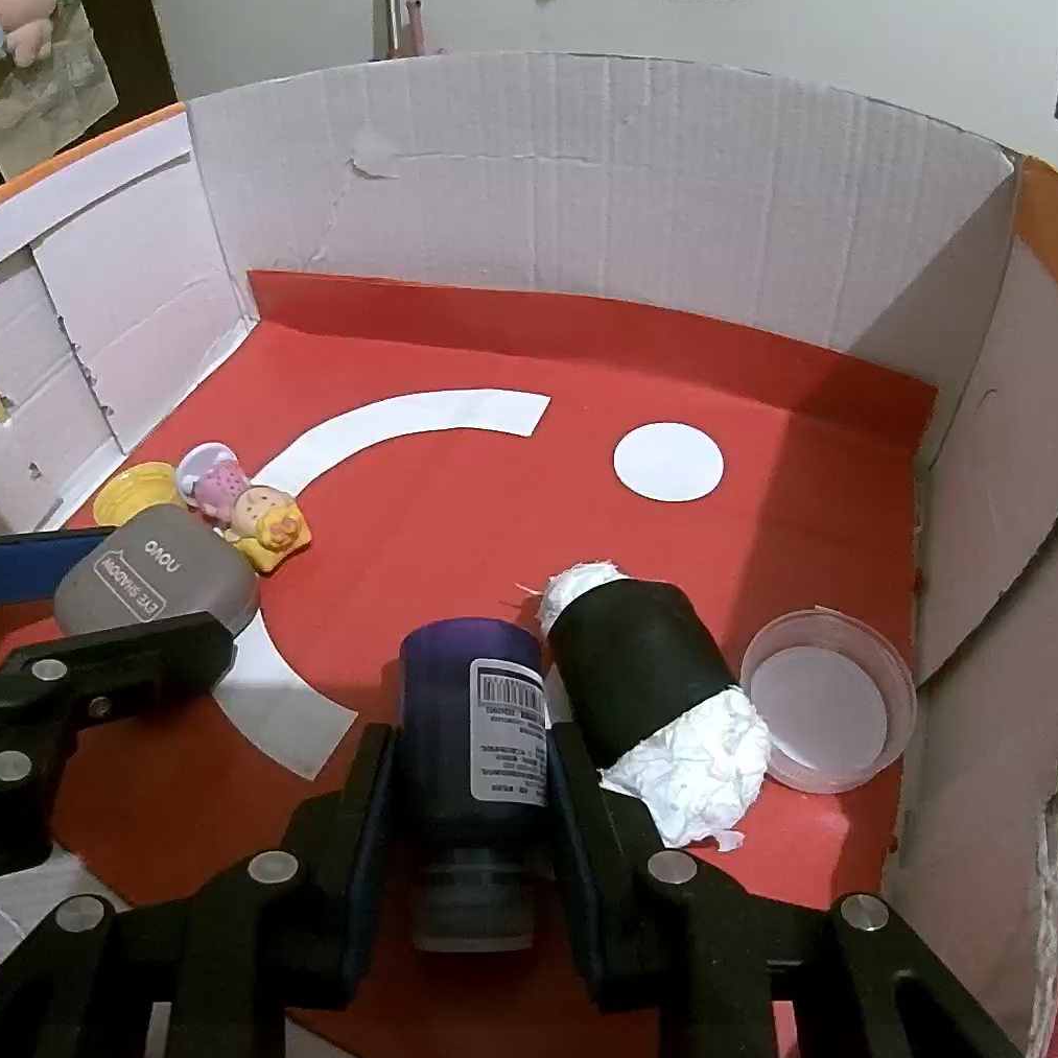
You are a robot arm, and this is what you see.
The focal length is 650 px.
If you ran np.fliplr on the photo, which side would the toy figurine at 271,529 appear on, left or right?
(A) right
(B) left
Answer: (A) right
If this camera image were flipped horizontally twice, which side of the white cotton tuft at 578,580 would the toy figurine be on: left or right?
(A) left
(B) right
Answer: (A) left
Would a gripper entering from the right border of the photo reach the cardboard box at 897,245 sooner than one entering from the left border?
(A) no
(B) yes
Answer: (B) yes
